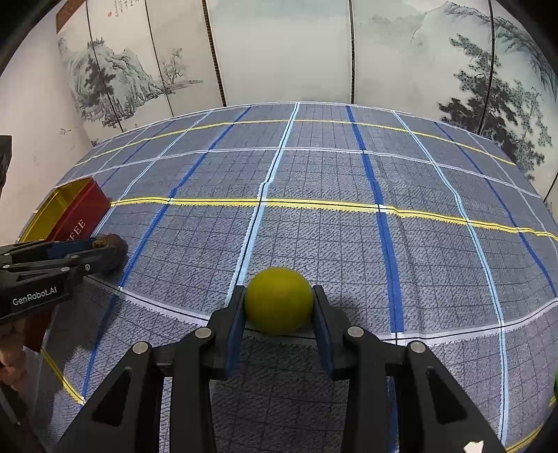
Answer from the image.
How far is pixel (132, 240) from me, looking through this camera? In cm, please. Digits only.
17.7
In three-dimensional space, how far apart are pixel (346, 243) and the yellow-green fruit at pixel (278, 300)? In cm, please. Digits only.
7.8
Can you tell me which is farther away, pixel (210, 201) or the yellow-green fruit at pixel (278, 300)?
pixel (210, 201)
